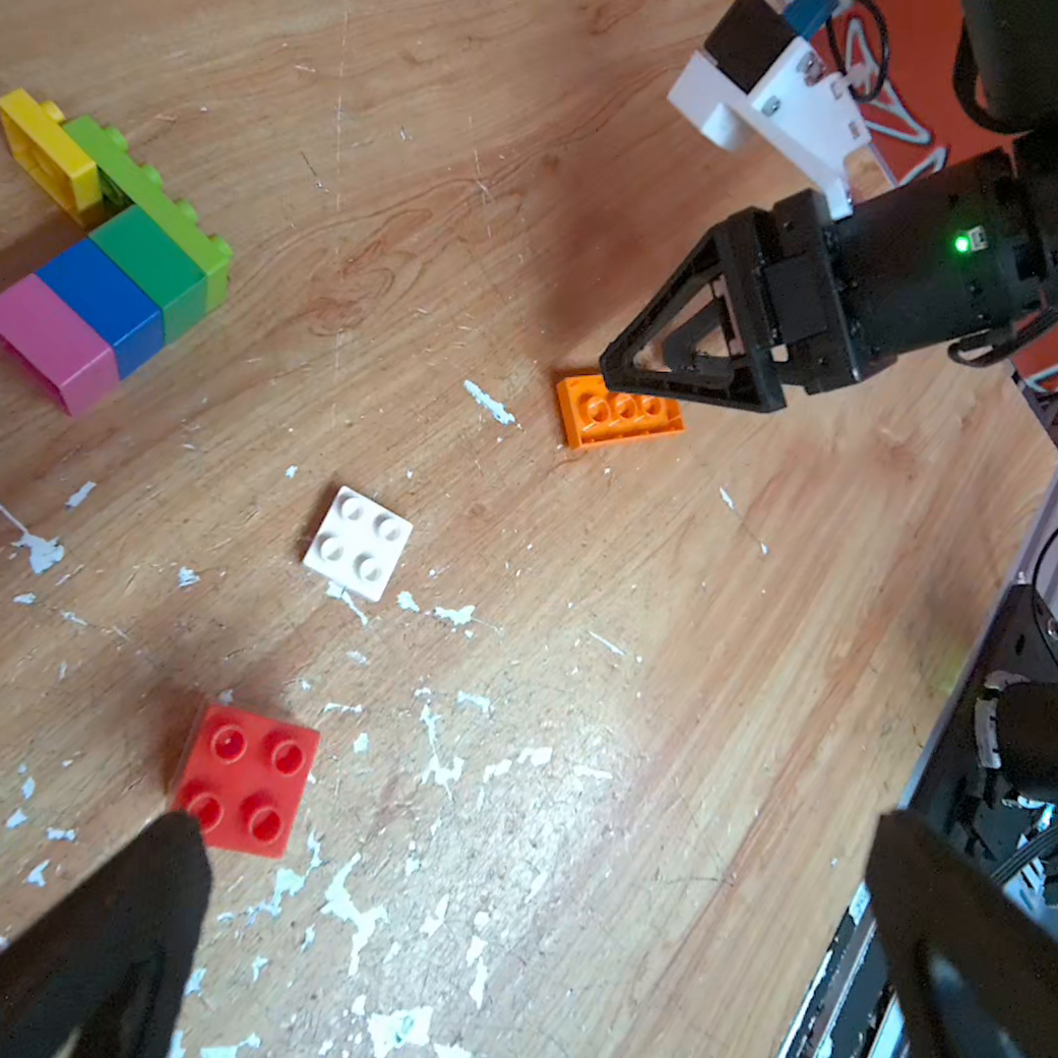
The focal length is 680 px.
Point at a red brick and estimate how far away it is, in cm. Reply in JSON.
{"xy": [247, 779], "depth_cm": 18.5}
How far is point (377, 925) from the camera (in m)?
0.24
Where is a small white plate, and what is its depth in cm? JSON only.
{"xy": [357, 545], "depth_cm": 26.0}
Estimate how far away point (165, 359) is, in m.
0.25
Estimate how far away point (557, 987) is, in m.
0.27
